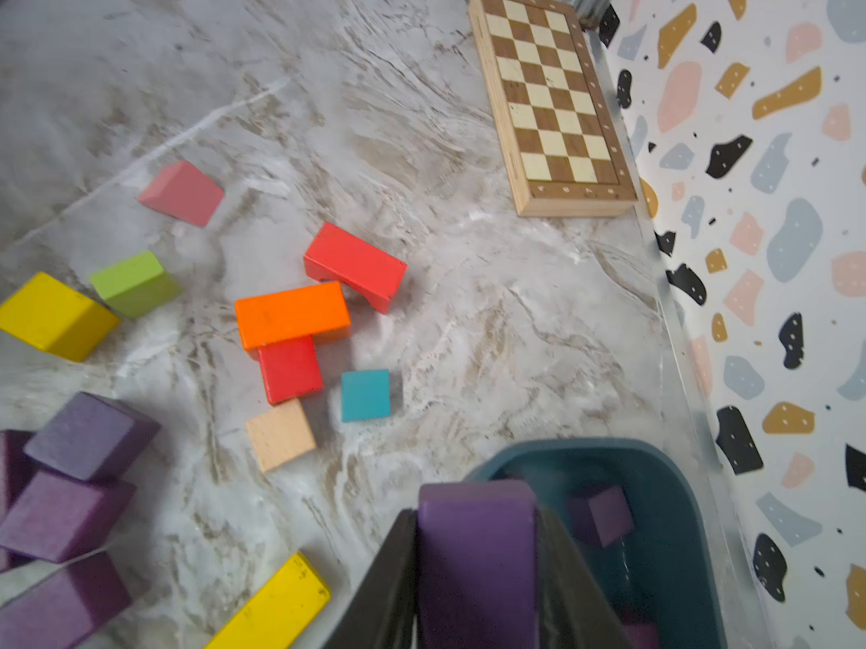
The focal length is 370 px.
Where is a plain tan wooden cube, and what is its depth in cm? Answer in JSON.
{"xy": [279, 431], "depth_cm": 20.7}
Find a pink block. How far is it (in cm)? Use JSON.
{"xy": [184, 194], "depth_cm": 23.3}
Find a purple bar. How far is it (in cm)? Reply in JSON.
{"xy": [476, 590], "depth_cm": 8.5}
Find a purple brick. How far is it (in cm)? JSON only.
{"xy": [97, 434], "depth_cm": 17.3}
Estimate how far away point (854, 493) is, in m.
0.27
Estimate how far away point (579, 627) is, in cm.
6.0
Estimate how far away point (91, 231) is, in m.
0.22
